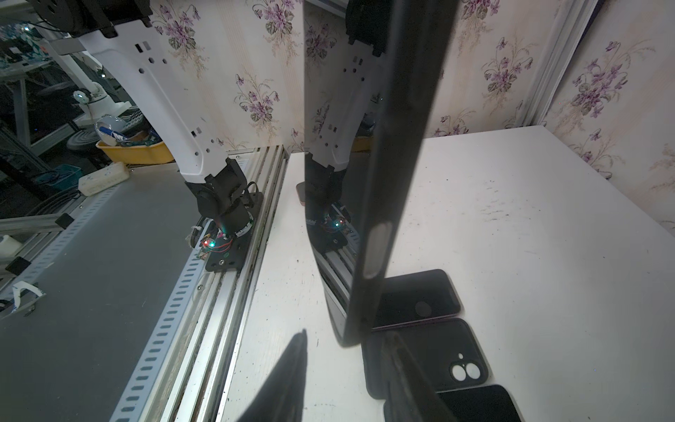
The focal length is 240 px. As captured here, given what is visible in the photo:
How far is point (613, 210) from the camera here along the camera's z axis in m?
0.436

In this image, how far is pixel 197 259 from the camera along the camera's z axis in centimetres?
46.9

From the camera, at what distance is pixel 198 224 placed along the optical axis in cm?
52.4

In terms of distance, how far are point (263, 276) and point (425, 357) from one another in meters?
0.285

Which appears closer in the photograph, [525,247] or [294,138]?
[525,247]

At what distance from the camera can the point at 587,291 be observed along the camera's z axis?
347mm

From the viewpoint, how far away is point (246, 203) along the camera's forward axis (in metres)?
0.538

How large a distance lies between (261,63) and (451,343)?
679 millimetres

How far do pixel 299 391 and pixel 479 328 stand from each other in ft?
1.106

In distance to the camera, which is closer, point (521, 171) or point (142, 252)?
point (142, 252)

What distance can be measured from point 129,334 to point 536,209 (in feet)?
2.464

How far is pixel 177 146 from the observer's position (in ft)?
1.147

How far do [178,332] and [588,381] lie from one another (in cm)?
56.1

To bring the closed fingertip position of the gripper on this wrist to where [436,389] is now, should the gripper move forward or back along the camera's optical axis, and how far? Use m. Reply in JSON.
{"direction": "forward", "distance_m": 0.192}

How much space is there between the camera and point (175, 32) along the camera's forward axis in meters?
0.546

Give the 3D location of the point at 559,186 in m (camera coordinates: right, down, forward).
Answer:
(0.449, -0.043, 0.490)

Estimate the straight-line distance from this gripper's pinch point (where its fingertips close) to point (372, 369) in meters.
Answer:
0.261

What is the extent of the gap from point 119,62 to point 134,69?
0.044 ft

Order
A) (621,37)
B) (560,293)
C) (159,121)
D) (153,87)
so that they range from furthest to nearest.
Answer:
(621,37) > (560,293) > (159,121) > (153,87)

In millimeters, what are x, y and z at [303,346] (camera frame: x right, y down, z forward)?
(-14, 47, 86)

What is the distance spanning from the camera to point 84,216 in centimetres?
60.7

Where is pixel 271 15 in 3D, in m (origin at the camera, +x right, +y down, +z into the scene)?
(-0.161, -0.409, 0.534)

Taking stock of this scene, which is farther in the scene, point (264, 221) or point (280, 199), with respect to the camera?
point (280, 199)

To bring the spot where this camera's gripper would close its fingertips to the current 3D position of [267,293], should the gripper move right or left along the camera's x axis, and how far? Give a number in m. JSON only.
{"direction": "left", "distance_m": 0.126}

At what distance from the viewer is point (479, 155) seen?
589 mm

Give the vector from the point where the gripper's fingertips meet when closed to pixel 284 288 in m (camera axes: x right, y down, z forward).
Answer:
(-0.098, 0.077, 0.311)

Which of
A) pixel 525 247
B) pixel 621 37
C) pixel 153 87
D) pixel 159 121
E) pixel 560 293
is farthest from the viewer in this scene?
pixel 621 37
